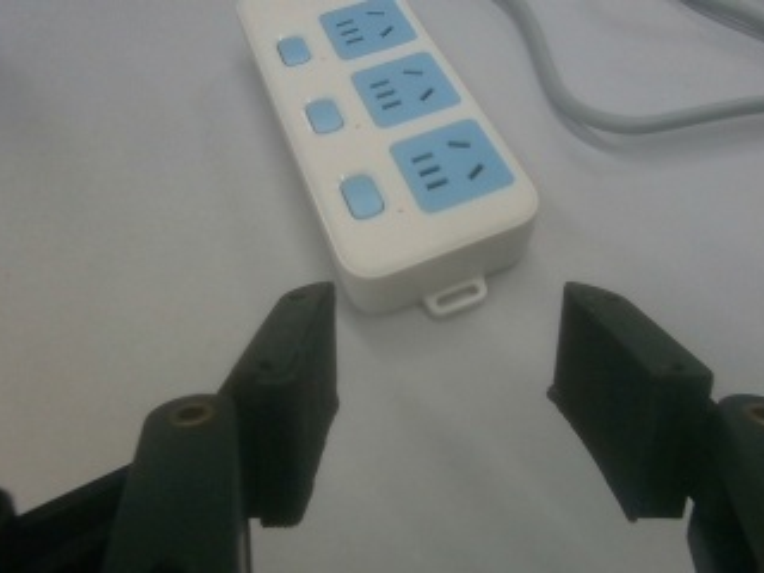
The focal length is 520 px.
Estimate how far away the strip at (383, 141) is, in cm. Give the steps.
True span ≈ 7.0 cm
Edges: (300, 175), (476, 105)
Span in the image = √((476 − 300)² + (175 − 105)²) = 189 px
Depth = focal length × true span / span in the image = 520 × 7.0 / 189 = 19.3 cm
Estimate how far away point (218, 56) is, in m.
0.259
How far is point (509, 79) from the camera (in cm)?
24.1
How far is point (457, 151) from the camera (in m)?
0.183
